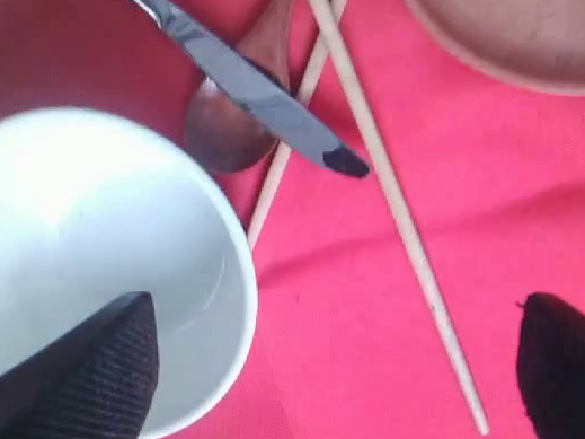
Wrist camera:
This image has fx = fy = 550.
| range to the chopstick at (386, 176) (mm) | 229 |
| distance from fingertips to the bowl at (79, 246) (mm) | 166 |
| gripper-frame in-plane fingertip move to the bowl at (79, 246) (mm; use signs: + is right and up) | (-110, -41) |
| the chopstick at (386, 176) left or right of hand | right |
